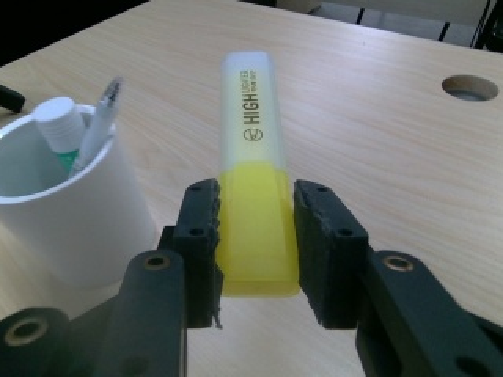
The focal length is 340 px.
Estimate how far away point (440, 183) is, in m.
0.265
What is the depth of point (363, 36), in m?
0.445
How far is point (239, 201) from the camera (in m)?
0.105
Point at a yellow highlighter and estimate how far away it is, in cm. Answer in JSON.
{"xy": [257, 248], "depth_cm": 9.3}
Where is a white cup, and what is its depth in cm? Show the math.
Location: (79, 217)
Edge pixels: (22, 241), (119, 140)
Size in the image = √((119 - 22)² + (241 - 140)²) = 140 px
Actual size ≈ 7.9 cm
Distance from the camera = focal length × actual size / size in the image = 340 × 7.9 / 140 = 19.2 cm
